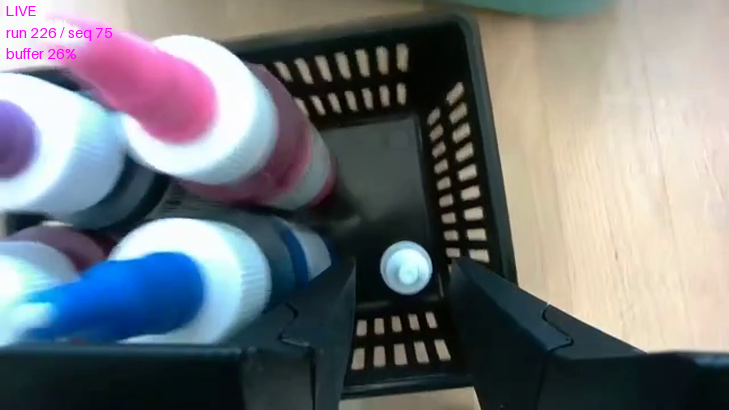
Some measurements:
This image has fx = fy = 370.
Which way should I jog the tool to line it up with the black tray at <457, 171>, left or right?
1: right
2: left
1

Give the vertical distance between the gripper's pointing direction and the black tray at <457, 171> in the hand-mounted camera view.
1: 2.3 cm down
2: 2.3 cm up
2

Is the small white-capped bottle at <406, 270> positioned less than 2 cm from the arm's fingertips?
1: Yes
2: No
1

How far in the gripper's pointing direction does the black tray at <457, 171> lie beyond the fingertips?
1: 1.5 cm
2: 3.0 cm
2

